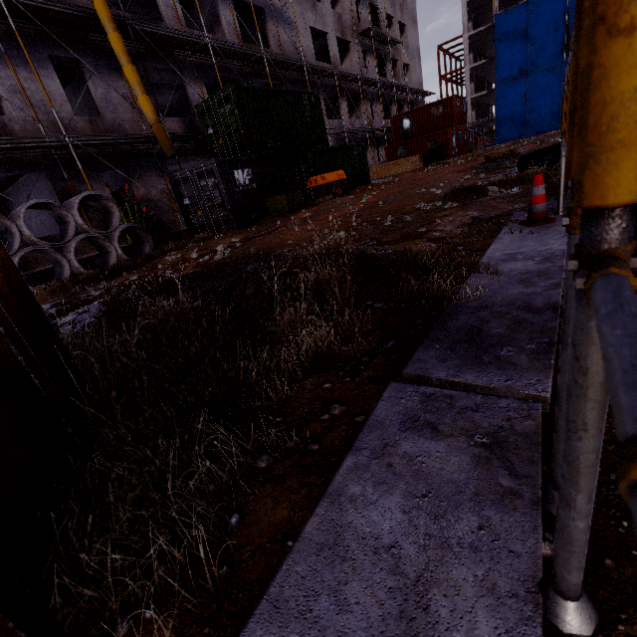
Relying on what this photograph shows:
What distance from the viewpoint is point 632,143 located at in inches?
13.1

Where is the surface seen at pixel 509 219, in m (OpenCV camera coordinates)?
(2.36, -1.23, 3.95)

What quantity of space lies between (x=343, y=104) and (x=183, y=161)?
1600 cm

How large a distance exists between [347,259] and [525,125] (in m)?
59.9

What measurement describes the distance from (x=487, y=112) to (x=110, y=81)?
235 ft

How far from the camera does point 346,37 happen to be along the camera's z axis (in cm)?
2817

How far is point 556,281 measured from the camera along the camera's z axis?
211cm

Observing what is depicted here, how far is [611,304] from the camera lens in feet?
0.96

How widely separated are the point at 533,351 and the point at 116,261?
10911 millimetres

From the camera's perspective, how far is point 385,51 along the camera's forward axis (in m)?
34.5

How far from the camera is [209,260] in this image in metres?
7.29

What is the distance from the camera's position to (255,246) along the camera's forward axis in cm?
736

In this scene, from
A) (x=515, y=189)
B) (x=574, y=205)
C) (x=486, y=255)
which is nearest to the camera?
(x=574, y=205)

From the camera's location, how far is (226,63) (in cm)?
1786

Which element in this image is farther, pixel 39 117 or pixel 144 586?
pixel 39 117

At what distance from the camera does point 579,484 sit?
541 mm

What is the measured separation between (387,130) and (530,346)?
128 ft

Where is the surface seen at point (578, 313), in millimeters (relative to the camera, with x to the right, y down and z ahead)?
(361, -8, 441)

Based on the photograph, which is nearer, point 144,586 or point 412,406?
point 144,586

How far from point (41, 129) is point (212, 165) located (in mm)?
6555

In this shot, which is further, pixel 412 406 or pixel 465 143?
pixel 465 143

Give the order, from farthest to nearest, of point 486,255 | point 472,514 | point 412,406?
point 486,255 > point 412,406 > point 472,514

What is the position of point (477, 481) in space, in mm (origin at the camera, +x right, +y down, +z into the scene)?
(494, 506, 991)
